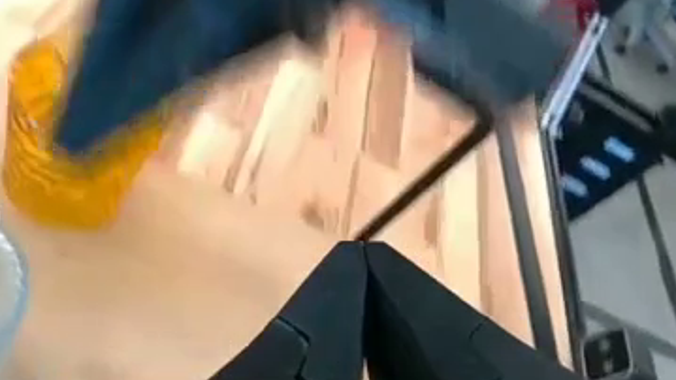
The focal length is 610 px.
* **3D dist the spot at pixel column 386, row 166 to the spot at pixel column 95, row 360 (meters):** 0.32
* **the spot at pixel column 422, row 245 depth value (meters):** 0.51
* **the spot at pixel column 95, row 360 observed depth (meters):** 0.28
